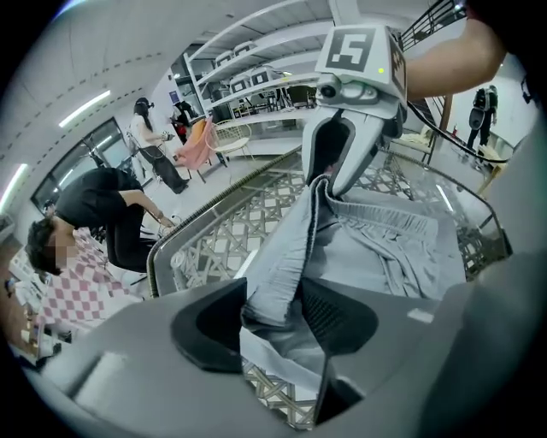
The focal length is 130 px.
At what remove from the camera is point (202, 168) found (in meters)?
2.403

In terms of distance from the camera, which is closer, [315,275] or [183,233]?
[315,275]

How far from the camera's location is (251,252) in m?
0.173

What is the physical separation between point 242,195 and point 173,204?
6.770 feet

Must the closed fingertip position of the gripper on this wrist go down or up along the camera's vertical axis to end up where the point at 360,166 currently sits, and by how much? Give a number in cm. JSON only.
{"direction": "up", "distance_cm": 10.6}

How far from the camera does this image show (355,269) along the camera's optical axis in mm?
113

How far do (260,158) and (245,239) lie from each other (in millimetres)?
2100

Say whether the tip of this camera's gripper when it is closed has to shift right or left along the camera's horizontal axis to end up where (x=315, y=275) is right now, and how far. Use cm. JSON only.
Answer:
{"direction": "right", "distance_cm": 3.7}

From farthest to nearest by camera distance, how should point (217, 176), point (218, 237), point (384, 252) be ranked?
point (217, 176), point (218, 237), point (384, 252)

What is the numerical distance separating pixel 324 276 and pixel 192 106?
5.799 m

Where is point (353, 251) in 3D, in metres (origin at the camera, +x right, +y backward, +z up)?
(0.091, -0.126, -0.040)

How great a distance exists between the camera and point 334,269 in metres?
0.119

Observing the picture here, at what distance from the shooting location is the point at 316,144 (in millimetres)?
148

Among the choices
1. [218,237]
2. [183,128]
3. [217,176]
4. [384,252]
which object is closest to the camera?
[384,252]

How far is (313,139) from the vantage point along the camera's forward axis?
0.145 m

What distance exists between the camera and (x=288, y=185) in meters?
0.264

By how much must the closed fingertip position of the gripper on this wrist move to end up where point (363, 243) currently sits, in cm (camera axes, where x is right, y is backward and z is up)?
(9.7, -1.7, 2.2)

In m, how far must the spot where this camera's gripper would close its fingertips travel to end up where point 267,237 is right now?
0.075

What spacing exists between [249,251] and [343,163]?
0.161 m

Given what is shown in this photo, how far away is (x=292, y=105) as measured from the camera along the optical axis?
1.597 meters

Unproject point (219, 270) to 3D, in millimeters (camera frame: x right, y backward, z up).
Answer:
(-72, -162, -76)

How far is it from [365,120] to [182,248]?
31.4cm

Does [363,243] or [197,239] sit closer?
[363,243]

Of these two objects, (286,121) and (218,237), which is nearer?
(218,237)

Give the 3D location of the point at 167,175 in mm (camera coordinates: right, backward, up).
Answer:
(-1664, -1662, 638)

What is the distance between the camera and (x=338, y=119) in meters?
0.124

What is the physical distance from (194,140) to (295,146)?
1.539 metres
